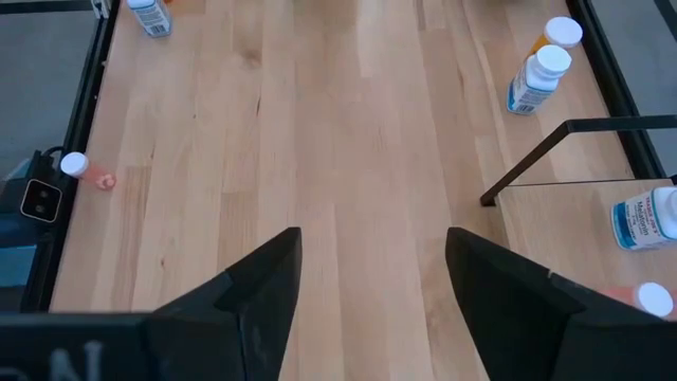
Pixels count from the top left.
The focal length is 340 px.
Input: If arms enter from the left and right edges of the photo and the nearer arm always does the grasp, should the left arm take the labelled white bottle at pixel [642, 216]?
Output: No.
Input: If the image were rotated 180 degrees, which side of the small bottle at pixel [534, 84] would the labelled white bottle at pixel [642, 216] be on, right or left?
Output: Left.
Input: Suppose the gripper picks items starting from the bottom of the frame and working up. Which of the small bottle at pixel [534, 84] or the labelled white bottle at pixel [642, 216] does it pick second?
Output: The small bottle.
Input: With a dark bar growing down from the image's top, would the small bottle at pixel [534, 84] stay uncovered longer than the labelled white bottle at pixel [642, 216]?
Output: No.
